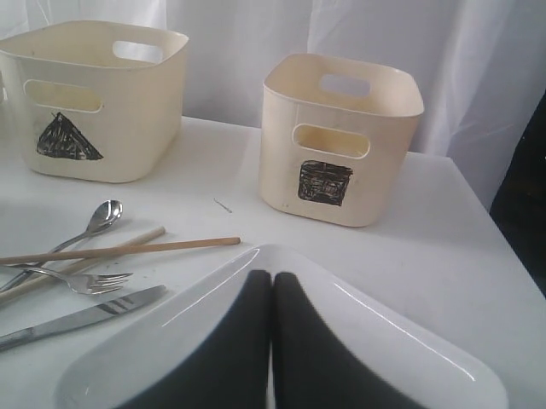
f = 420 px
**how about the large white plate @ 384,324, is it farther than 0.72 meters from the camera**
No

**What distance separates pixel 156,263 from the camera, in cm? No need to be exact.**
Approx. 40 centimeters

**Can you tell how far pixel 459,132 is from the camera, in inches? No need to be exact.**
Approx. 29 inches

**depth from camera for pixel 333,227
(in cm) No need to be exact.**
Approx. 49 centimeters

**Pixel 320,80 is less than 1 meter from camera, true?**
Yes

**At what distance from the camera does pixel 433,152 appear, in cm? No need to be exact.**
Approx. 78 centimeters

